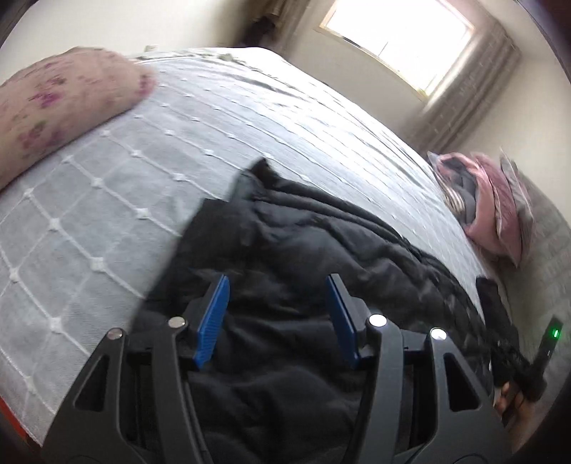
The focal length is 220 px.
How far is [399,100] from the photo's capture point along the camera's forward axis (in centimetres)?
175.4

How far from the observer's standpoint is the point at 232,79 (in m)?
0.530

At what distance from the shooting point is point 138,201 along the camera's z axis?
18.3 centimetres

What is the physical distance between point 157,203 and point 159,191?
17mm

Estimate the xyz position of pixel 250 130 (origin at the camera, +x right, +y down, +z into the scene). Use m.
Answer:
(-0.047, -0.172, 0.366)

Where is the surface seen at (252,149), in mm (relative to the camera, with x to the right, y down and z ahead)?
(-39, -122, 330)

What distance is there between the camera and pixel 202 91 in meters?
0.395

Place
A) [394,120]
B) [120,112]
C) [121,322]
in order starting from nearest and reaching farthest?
[121,322], [120,112], [394,120]

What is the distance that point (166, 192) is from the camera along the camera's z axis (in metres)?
0.206

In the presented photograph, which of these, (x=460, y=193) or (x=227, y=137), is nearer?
(x=227, y=137)

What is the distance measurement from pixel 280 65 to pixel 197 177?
1124 mm

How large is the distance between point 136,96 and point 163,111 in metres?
0.060

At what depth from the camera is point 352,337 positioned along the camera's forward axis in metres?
0.069

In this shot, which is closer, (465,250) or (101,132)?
(101,132)

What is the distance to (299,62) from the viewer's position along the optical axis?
182.5 cm

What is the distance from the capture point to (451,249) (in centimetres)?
55.3

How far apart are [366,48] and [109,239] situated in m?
2.602
